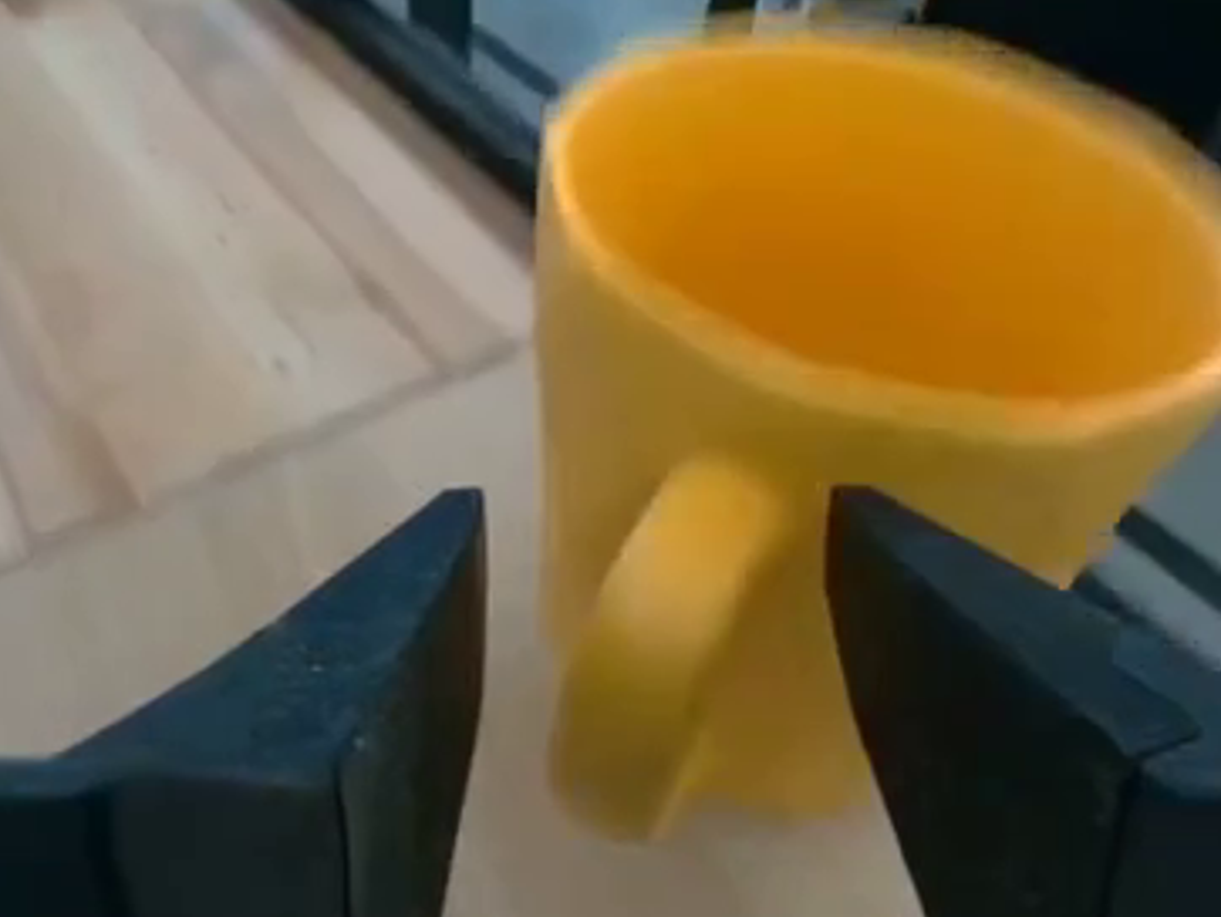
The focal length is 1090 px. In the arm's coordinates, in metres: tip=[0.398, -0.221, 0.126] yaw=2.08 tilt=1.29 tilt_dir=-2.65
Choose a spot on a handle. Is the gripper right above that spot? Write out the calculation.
Handle: at (703, 541)
Where the gripper would land: (673, 525)
Error right in the image ≈ 0.003 m
Error up in the image ≈ -0.002 m
Image right, in the arm's axes = (cos(yaw), sin(yaw)) = (cos(2.08), sin(2.08)) = (-0.487, 0.873)
Image up, in the arm's axes = (-sin(yaw), cos(yaw)) = (-0.873, -0.487)
Move = error right · image right + error up · image up = 0.003 · (-0.487, 0.873) + (-0.002) · (-0.873, -0.487) = (0.000, 0.004) m
New position = tip + move = (0.398, -0.221) + (0.000, 0.004) = (0.398, -0.217) m
Distance to move = √(0.000² + 0.004²) = 0.004 m
Lined up (within 0.02 m)? 0.004 < 0.02, so yes
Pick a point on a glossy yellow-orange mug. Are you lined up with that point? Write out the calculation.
Glossy yellow-orange mug: at (959, 318)
Where the gripper would land: (673, 525)
Error right in the image ≈ 0.055 m
Error up in the image ≈ 0.067 m
Image right, in the arm's axes = (cos(yaw), sin(yaw)) = (cos(2.08), sin(2.08)) = (-0.487, 0.873)
Image up, in the arm's axes = (-sin(yaw), cos(yaw)) = (-0.873, -0.487)
Move = error right · image right + error up · image up = 0.055 · (-0.487, 0.873) + 0.067 · (-0.873, -0.487) = (-0.085, 0.015) m
New position = tip + move = (0.398, -0.221) + (-0.085, 0.015) = (0.313, -0.206) m
Distance to move = √((-0.085)² + 0.015²) = 0.086 m
Lined up (within 0.02 m)? 0.086 ≥ 0.02, so no
